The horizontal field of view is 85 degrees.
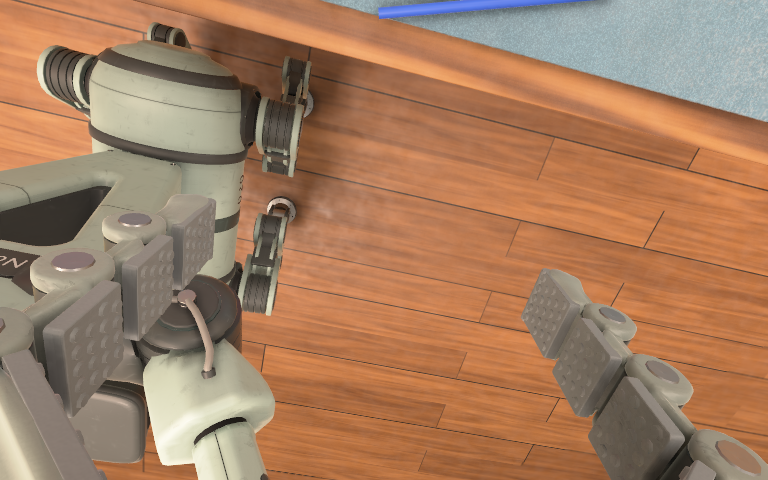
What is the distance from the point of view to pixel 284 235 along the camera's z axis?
3.303 feet

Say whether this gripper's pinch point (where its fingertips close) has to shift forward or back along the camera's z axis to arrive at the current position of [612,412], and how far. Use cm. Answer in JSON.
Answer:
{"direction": "back", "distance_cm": 4.6}

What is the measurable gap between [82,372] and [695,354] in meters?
2.036

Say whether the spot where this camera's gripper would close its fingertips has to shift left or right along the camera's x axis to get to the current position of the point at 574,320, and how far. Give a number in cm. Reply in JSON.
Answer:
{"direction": "right", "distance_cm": 6.2}

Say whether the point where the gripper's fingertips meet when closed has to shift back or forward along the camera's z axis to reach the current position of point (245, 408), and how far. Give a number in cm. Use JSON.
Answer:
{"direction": "forward", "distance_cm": 19.6}

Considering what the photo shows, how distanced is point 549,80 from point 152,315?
53.3 centimetres

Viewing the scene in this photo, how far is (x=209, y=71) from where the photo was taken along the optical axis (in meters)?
0.683

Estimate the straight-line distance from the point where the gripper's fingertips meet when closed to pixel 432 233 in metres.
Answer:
1.256

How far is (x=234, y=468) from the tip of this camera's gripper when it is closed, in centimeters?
25.5

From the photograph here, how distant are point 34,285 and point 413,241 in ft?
4.367

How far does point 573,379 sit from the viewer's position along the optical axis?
0.122 m

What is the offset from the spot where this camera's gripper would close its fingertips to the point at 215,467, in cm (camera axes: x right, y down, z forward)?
(-12.4, 16.2, 16.4)

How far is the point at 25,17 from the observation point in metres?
1.116

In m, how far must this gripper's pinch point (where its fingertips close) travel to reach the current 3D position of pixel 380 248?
1.267

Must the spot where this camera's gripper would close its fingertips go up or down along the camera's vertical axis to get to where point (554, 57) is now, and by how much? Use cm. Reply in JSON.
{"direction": "up", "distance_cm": 22.3}

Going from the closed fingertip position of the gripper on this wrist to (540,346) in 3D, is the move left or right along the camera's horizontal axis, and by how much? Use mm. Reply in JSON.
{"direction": "right", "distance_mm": 54}

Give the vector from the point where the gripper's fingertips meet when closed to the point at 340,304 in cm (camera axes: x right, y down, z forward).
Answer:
(-15.5, 22.5, 136.1)

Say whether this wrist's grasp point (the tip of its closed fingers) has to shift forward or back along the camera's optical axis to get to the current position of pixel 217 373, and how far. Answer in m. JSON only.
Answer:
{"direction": "forward", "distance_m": 0.191}

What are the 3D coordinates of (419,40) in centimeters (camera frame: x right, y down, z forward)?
(4.2, -23.7, 49.8)

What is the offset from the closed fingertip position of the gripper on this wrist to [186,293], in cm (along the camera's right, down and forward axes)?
(-17.3, 3.9, 22.1)
